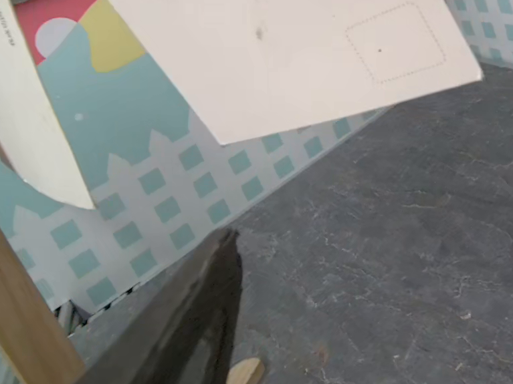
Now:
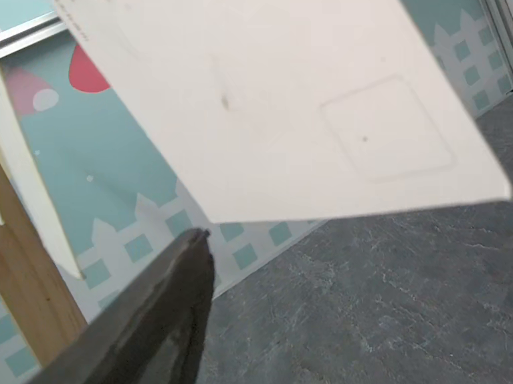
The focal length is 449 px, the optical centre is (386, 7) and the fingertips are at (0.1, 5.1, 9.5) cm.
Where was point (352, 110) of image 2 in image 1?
[371, 30]
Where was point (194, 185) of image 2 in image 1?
[207, 113]
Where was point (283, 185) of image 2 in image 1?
[302, 95]
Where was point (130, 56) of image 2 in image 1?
[164, 1]
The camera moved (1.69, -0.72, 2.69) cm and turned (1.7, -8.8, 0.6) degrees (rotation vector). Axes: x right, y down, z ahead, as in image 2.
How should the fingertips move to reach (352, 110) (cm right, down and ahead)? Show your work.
Match in image 1: (371, 30)
Lens distortion: small
With the camera's turn undone = (371, 30) rotated by (-1.7, 8.8, -0.6) degrees = (441, 43)
Parallax in x = 441 - 352 = 89 px
Pixels from centre = 441 - 386 = 55 px
Depth = (focal length * move right - pixels from centre * move ahead) / parallax = (449 * 1.69 - 55 * 2.69) / 89 = (758.81 - 147.95) / 89 = 610.86 / 89 = 6.9 cm
Right of the camera = (x - centre x) * depth / focal length = (352 - 386) * 6.9 / 449 = -0.5 cm
Down from the camera = (y - centre y) * depth / focal length = (110 - 7) * 6.9 / 449 = 1.6 cm
From the fingertips = (right, down, depth) - fingertips = (-0.5, 1.6, 6.9) - (0.1, 5.1, 9.5) = (-0.6, -3.5, -2.6) cm
Is that point where the fingertips would close? no
